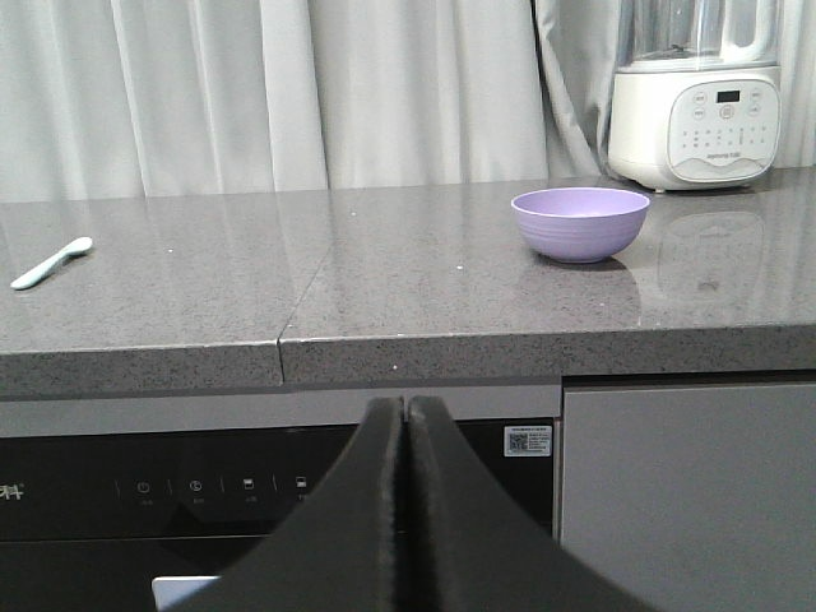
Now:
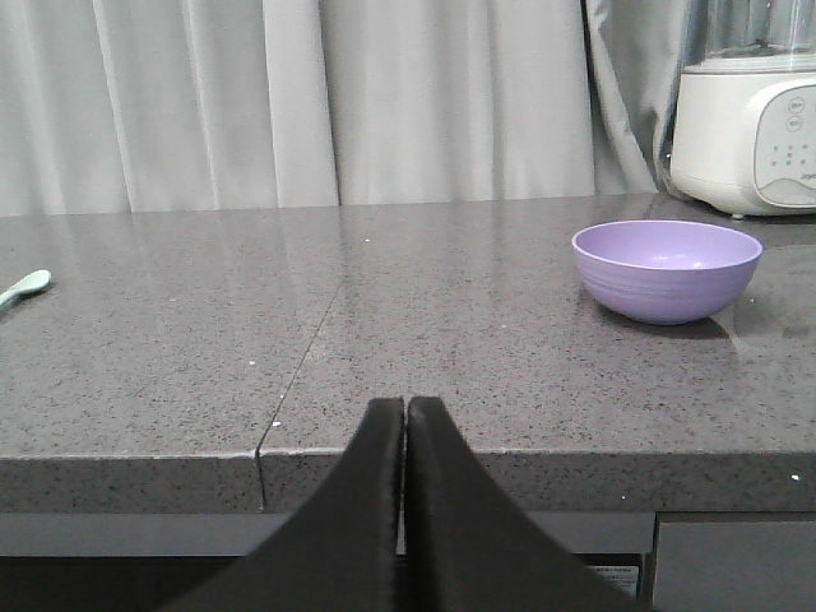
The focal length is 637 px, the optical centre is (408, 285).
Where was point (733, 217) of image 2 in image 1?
[656, 192]
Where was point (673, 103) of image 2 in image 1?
[610, 99]
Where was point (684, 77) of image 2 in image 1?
[616, 76]
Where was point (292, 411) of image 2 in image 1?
[301, 318]
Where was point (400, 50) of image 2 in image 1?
[380, 54]
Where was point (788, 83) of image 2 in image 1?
[695, 80]
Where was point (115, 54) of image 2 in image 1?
[133, 58]
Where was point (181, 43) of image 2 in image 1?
[190, 49]
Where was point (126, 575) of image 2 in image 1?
[178, 444]
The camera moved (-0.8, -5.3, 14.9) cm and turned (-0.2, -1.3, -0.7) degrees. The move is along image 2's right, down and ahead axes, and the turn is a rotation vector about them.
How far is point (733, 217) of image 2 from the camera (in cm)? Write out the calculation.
Match in image 1: (656, 192)
Lens distortion: small
With the camera's turn undone = (656, 192) rotated by (0.2, 1.3, 0.7) degrees = (674, 192)
Shift in x = 674 - 733 = -59 px
Pixels from centre = 674 - 408 = 266 px
Depth = (focal length * move right - pixels from centre * move ahead) / shift = (637 * (-0.8) - 266 * 14.9) / (-59) = (-509.6 - 3963.4) / (-59) = -4473 / (-59) = 75.8 cm
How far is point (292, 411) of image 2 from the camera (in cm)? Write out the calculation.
Match in image 1: (301, 318)
Lens distortion: small
With the camera's turn undone = (301, 318) rotated by (0.2, 1.3, 0.7) degrees = (315, 314)
Shift in y = 314 - 411 = -97 px
Pixels from centre = 314 - 285 = 29 px
Depth = (focal length * move down - pixels from centre * move ahead) / shift = (637 * (-5.3) - 29 * 14.9) / (-97) = (-3376.1 - 432.1) / (-97) = -3808.2 / (-97) = 39.3 cm
